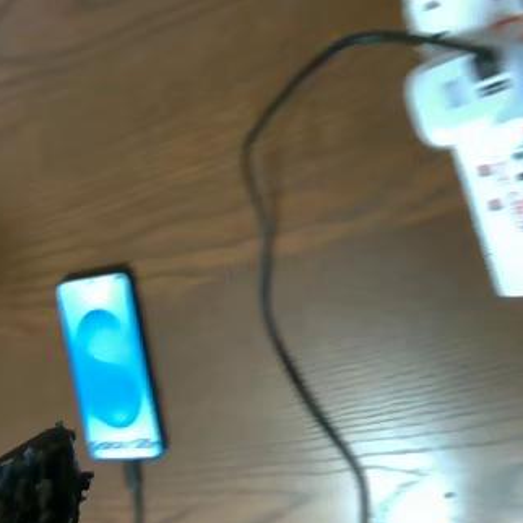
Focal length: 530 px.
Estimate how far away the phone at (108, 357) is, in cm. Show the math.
Actual span ~ 15.9 cm
Opposite edges: (91, 272), (129, 458)
Span in pixels = sqrt((129 - 91)**2 + (458 - 272)**2) = 190 px
Depth = focal length * actual span / span in pixels = 530 * 15.9 / 190 = 44.4 cm
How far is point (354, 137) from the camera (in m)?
0.368
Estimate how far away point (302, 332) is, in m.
0.392
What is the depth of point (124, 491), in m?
0.452
